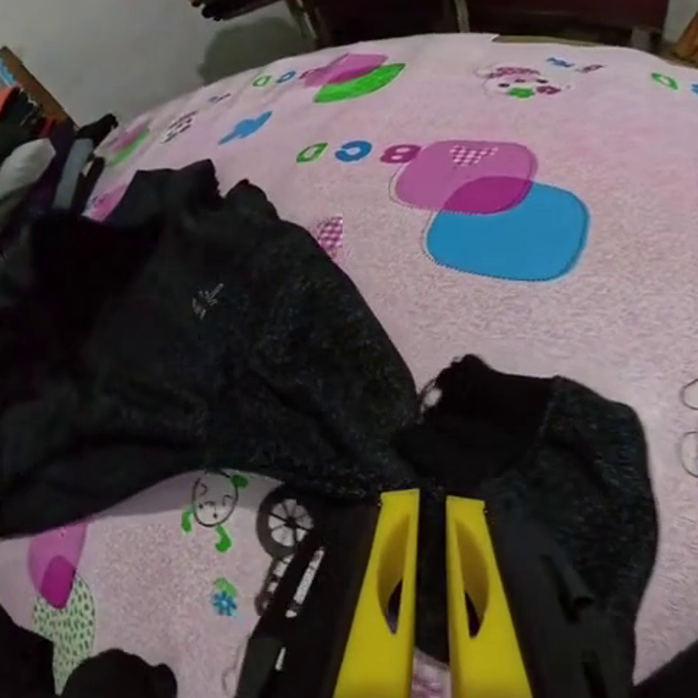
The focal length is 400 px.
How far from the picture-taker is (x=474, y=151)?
43.5 centimetres

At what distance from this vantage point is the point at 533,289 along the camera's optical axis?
31.0 centimetres

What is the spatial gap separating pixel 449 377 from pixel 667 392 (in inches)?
6.17

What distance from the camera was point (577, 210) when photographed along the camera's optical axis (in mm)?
343

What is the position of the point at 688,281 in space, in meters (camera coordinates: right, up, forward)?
(0.266, 0.079, 0.267)

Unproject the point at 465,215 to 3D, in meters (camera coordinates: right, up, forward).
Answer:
(0.102, 0.131, 0.380)

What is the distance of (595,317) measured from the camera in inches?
10.98

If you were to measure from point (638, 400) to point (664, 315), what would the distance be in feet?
0.27

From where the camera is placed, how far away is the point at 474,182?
0.40 meters

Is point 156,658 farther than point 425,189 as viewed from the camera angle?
No

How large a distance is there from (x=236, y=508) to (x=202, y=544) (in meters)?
0.04

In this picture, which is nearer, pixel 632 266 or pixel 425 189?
pixel 632 266

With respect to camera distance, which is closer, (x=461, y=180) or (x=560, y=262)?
(x=560, y=262)

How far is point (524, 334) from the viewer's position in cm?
29.2

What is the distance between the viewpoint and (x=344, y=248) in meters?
0.41

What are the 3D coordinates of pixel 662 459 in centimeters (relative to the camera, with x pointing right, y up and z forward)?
(20.1, -5.8, 20.6)

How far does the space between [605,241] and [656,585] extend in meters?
0.28

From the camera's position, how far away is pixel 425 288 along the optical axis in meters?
0.35

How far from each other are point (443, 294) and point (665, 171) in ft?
0.94

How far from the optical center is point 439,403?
0.916 feet

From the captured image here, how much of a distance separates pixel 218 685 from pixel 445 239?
1.378 ft
